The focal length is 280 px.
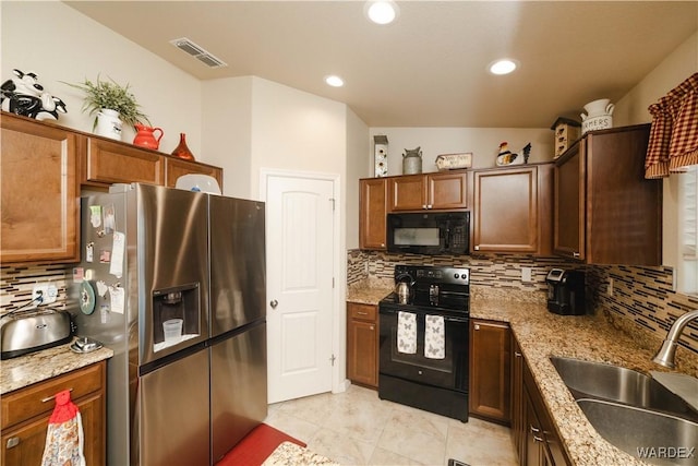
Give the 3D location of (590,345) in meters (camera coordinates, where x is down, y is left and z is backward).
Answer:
(0.65, -1.39, -1.58)

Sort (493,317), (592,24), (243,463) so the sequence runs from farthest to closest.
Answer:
(493,317), (243,463), (592,24)

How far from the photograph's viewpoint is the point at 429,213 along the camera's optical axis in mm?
2689

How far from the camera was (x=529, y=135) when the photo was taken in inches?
112

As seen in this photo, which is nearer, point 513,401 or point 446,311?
point 513,401

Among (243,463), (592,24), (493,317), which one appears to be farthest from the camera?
(493,317)

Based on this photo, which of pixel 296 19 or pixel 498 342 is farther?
pixel 498 342

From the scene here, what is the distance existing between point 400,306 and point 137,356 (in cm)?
185

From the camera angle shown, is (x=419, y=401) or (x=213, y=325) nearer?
(x=213, y=325)

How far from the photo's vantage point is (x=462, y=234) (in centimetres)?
254

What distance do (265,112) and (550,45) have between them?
2010 millimetres

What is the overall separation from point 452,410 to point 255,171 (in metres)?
2.53

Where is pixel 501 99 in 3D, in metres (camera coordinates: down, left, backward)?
(-1.12, -1.28, -2.32)

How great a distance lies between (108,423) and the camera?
4.74ft

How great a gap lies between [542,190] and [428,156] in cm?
117

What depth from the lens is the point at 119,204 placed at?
1.42m

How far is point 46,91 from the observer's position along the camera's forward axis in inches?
61.9

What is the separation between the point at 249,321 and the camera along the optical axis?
2041mm

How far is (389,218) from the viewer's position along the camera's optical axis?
286 centimetres

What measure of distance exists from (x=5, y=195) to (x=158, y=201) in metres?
0.59

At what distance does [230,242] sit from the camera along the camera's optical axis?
189 cm

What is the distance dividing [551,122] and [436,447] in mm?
3011

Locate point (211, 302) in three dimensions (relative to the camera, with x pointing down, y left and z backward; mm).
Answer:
(442, 873, -1745)
